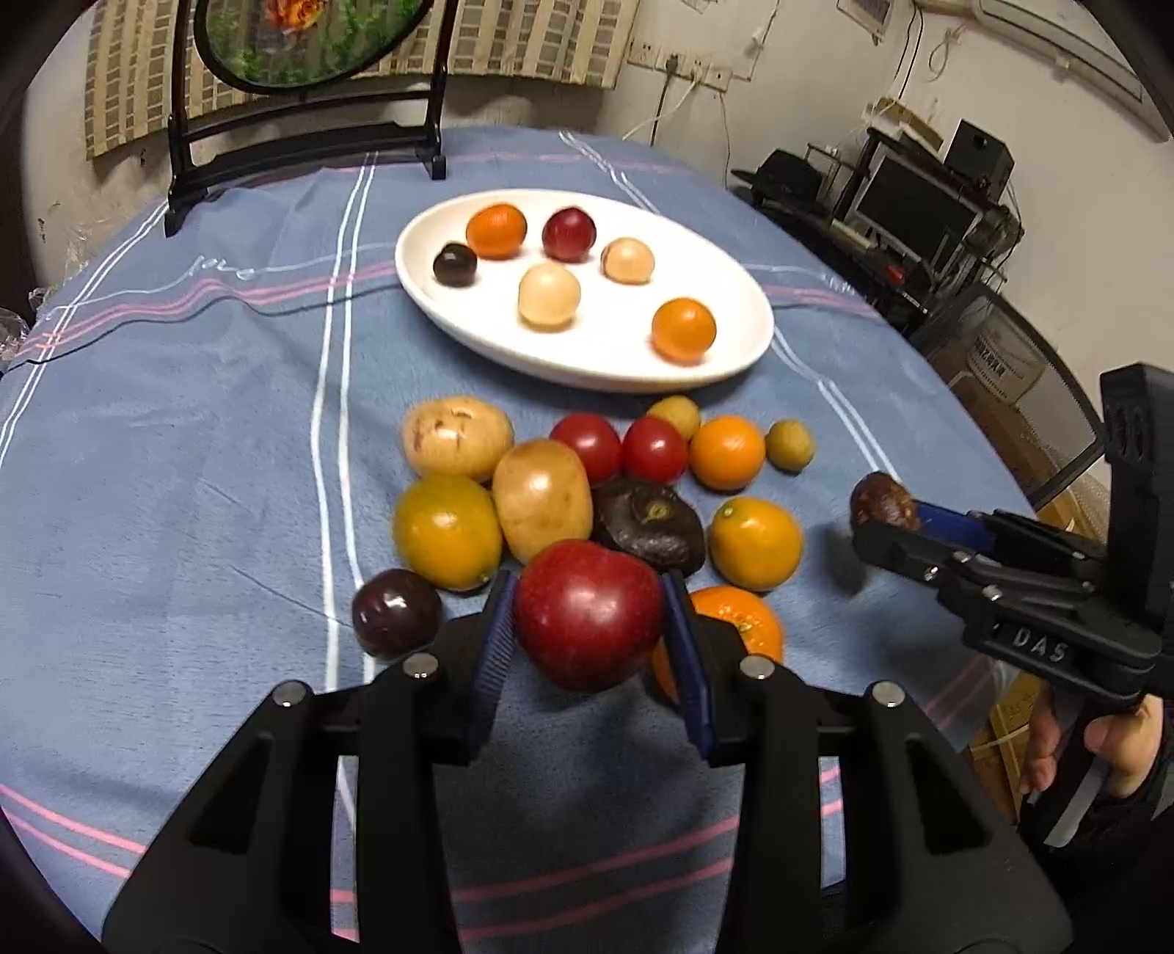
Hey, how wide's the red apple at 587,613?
3.7 centimetres
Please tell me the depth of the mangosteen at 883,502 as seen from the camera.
15.5 centimetres
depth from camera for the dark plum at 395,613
12.5 centimetres
